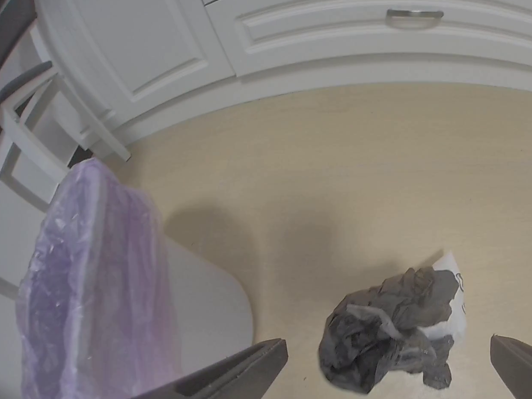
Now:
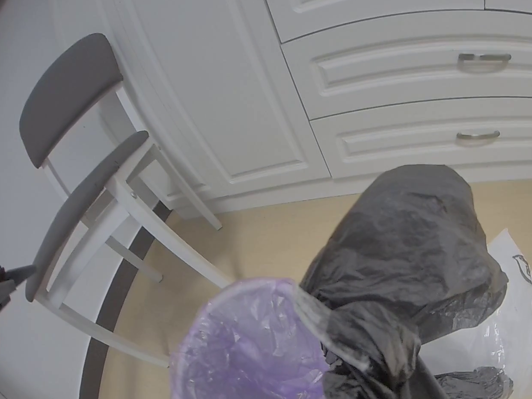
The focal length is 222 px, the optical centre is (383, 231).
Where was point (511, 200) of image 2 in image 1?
[457, 103]
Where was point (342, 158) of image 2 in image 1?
[245, 48]
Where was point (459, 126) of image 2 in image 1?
[390, 0]
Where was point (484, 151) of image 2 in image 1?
[424, 37]
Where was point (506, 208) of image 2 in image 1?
[451, 110]
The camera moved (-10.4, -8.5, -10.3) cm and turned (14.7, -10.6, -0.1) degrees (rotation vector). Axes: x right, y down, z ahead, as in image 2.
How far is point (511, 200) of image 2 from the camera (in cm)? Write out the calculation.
In image 1: (457, 103)
Lens distortion: too large to triangulate
Depth by eye ~ 56.9 cm
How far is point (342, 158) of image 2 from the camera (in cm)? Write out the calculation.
In image 1: (245, 48)
Lens distortion: too large to triangulate
Depth by eye ~ 57.0 cm
